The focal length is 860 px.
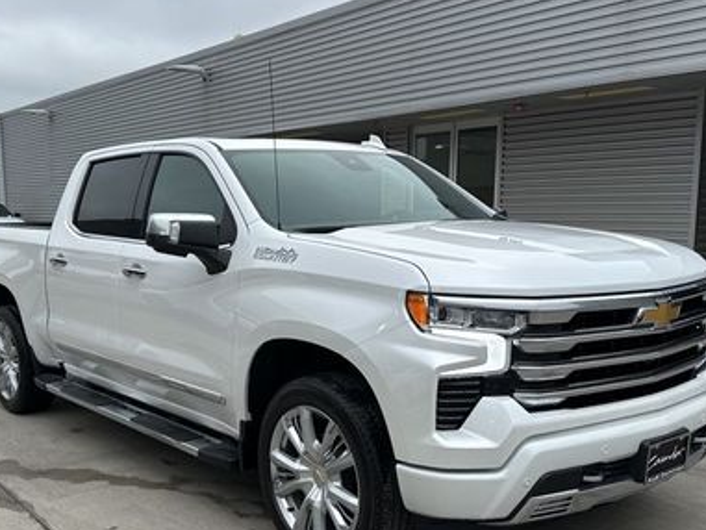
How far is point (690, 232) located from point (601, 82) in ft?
7.11

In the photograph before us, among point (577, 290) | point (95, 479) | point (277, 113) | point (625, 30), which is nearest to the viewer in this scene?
point (577, 290)

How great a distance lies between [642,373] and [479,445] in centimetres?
92

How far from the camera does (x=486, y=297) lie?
3.22 metres

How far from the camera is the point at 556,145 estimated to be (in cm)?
1290

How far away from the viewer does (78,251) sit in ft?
17.6

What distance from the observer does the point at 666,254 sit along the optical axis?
3.98 meters

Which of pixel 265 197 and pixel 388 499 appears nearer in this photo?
pixel 388 499

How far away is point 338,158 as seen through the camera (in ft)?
16.3

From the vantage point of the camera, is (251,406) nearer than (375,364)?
No

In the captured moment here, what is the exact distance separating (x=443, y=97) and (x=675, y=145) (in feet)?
11.8

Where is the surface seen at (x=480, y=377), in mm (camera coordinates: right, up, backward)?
(469, -414, -3173)

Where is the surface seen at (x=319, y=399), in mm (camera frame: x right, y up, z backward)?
(-140, -564, -3572)

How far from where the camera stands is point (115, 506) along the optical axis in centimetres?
449

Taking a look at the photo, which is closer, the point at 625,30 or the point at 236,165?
the point at 236,165

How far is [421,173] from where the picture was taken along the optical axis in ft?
17.3

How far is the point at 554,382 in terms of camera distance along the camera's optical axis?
3.31 meters

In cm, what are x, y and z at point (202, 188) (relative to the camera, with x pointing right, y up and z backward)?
(-80, 41, -461)

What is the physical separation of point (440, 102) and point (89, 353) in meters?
9.20

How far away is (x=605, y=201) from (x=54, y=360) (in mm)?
8456

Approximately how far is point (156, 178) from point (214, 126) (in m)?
14.6

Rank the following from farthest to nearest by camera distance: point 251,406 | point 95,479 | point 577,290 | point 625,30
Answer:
point 625,30, point 95,479, point 251,406, point 577,290

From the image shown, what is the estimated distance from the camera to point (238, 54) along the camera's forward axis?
18.4 m
